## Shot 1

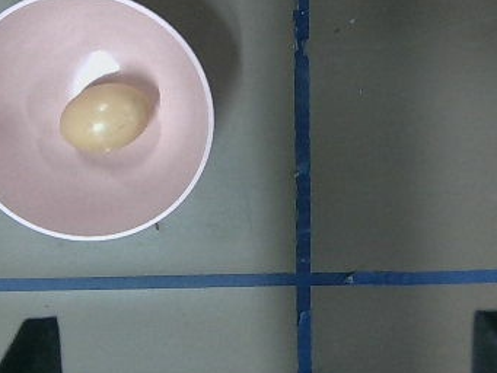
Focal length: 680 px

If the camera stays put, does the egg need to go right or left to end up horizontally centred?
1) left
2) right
2
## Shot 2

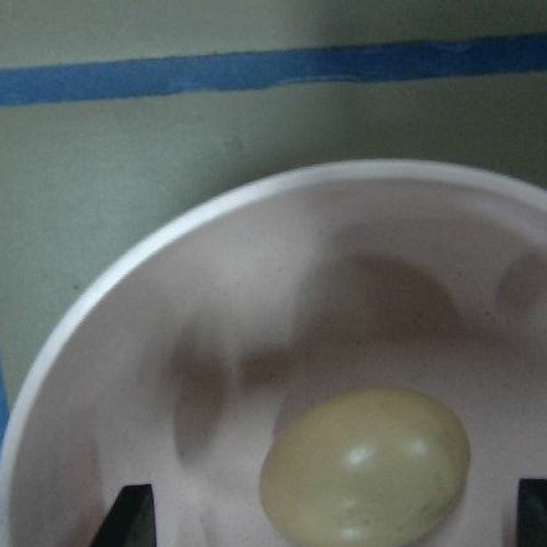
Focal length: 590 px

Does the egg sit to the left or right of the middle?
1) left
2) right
2
